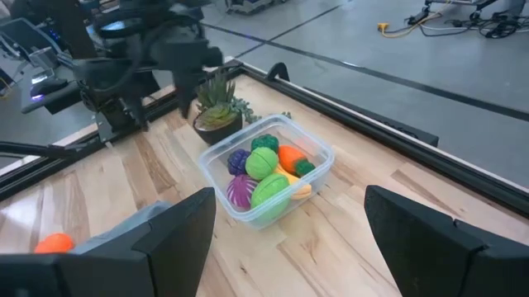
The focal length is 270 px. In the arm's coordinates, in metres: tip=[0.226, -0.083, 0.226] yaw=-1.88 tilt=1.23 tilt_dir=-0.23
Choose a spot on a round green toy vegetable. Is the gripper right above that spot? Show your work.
Round green toy vegetable: at (267, 140)
Going straight down, the gripper lands: below the picture
Error right in the picture ≈ -0.050 m
Error up in the picture ≈ 0.284 m
Picture right, in the arm's axes = (cos(yaw), sin(yaw)) = (cos(-1.88), sin(-1.88)) = (-0.304, -0.953)
Picture up, in the arm's axes = (-sin(yaw), cos(yaw)) = (0.953, -0.304)
Move = error right × picture right + error up × picture up = -0.050 × (-0.304, -0.953) + 0.284 × (0.953, -0.304) = (0.286, -0.039) m
New position = tip + move = (0.226, -0.083) + (0.286, -0.039) = (0.512, -0.122) m
Length of the move = √(0.286² + (-0.039)²) = 0.289 m
Lined up (within 0.02 m)? 0.289 ≥ 0.02, so no
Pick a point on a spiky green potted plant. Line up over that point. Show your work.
Spiky green potted plant: at (217, 123)
Going straight down, the gripper lands: below the picture
Error right in the picture ≈ -0.144 m
Error up in the picture ≈ 0.348 m
Picture right, in the arm's axes = (cos(yaw), sin(yaw)) = (cos(-1.88), sin(-1.88)) = (-0.304, -0.953)
Picture up, in the arm's axes = (-sin(yaw), cos(yaw)) = (0.953, -0.304)
Move = error right × picture right + error up × picture up = -0.144 × (-0.304, -0.953) + 0.348 × (0.953, -0.304) = (0.375, 0.031) m
New position = tip + move = (0.226, -0.083) + (0.375, 0.031) = (0.601, -0.052) m
Length of the move = √(0.375² + 0.031²) = 0.376 m
Lined up before moving (within 0.02 m)? 0.376 ≥ 0.02, so no
